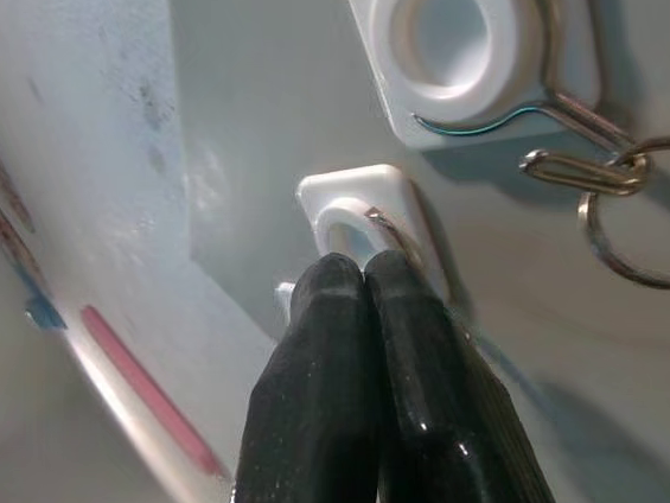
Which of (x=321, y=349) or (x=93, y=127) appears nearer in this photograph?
(x=321, y=349)

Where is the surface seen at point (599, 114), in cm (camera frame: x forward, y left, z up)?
(7.6, -4.2, 2.2)

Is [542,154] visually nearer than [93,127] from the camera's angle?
Yes

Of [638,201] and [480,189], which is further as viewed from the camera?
[480,189]

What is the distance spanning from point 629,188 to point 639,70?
0.062 feet

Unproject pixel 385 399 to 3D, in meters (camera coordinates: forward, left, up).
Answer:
(0.063, -0.007, -0.019)

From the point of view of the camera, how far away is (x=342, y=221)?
128 mm

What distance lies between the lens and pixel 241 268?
219 mm

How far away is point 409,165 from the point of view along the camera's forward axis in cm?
11.2

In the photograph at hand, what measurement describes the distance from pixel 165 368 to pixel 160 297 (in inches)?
6.56

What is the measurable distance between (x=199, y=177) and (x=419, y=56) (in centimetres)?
13.4

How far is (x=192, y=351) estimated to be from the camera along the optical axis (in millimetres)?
374

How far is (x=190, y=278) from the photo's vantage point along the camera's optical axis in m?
0.29

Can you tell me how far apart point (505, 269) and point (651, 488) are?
0.205 feet

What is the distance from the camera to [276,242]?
0.587 ft

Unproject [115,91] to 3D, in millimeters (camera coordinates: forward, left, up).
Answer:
(229, 106, 77)

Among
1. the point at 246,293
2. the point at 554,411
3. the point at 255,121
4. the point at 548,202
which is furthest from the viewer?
the point at 246,293

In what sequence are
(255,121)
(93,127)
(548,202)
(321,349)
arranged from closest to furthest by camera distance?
1. (321,349)
2. (548,202)
3. (255,121)
4. (93,127)

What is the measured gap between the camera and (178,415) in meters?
0.59

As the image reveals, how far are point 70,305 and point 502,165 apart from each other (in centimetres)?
82.0

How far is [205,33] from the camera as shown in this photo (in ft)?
0.48

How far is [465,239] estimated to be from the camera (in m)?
0.11
